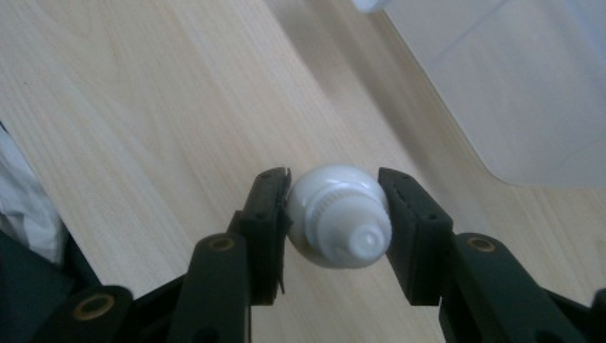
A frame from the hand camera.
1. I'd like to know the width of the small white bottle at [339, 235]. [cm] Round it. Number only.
3
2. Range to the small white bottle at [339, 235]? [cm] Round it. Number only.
7
